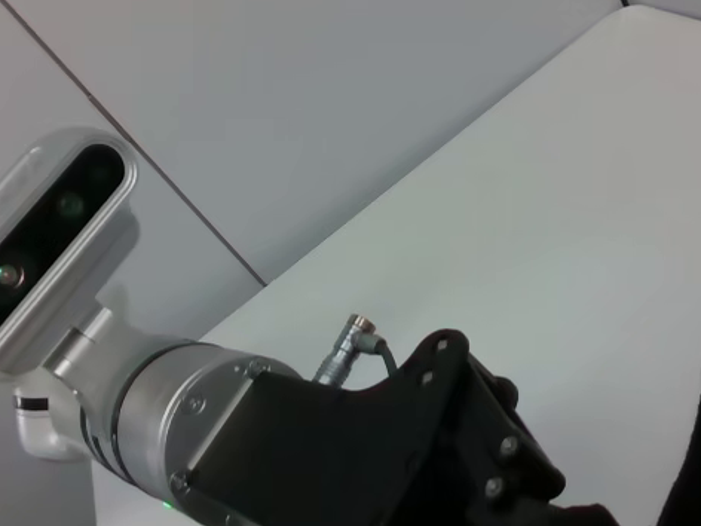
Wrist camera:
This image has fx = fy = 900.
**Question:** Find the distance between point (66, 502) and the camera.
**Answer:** 86.9 centimetres

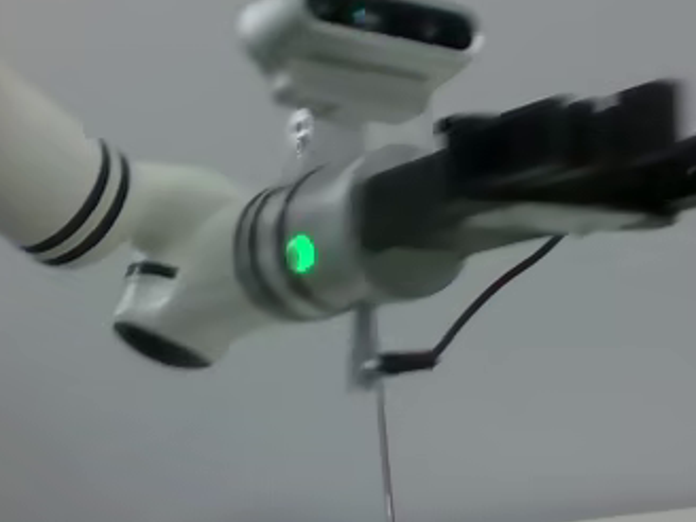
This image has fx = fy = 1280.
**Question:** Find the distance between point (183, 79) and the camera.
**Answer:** 82.9 centimetres

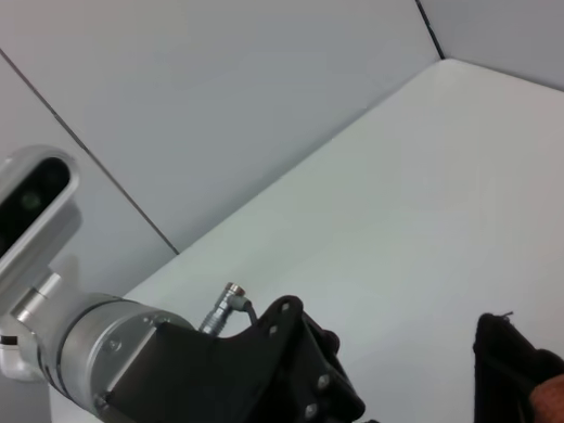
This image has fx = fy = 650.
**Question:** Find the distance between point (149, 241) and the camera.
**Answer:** 80.2 centimetres

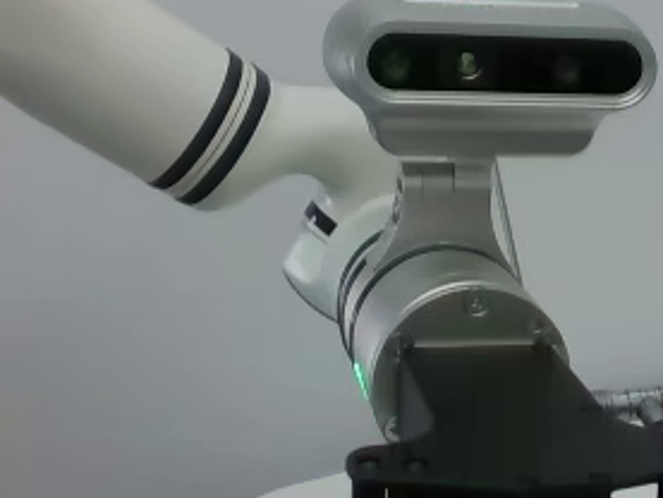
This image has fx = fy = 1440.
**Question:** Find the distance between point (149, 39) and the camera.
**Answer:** 52.9 centimetres

